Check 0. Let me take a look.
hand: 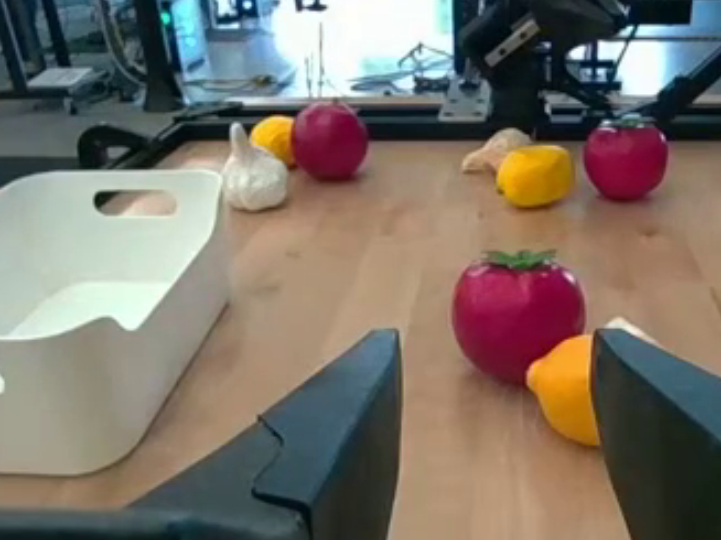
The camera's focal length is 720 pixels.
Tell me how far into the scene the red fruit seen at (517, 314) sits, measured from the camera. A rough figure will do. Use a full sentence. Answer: The distance between the lens and the red fruit seen at (517, 314) is 348 mm.
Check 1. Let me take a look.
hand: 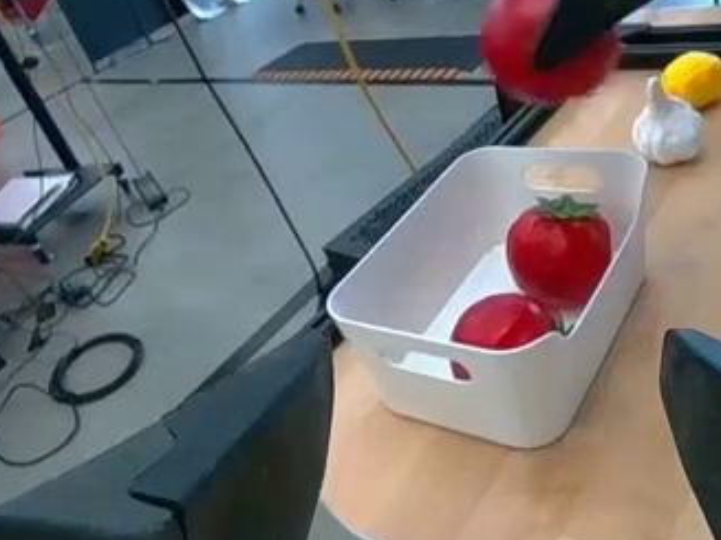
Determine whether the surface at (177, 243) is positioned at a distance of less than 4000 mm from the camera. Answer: Yes
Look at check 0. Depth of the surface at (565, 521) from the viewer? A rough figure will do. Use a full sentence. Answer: By my estimate, the surface at (565, 521) is 294 mm from the camera.
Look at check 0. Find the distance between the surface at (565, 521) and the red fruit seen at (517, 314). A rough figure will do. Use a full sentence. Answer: The actual distance between the surface at (565, 521) and the red fruit seen at (517, 314) is close to 100 mm.
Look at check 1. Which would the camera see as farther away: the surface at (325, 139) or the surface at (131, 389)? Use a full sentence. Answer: From the camera's viewpoint, the farther of the surface at (325, 139) and the surface at (131, 389) is the surface at (325, 139).
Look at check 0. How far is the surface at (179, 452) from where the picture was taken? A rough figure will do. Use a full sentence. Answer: Looking through the camera, the surface at (179, 452) is about 359 mm away.
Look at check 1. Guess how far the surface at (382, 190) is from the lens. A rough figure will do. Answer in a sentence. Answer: The camera's distance to the surface at (382, 190) comes out to 2664 mm.
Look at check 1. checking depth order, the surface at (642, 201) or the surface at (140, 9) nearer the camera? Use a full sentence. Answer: Between the surface at (642, 201) and the surface at (140, 9), the lens is nearest to the surface at (642, 201).
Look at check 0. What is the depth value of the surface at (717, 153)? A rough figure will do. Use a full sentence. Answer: The estimated depth of the surface at (717, 153) from the camera is 653 mm.
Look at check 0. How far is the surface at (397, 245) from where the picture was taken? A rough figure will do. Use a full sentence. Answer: Relative to the camera, the surface at (397, 245) sits at a depth of 538 mm.
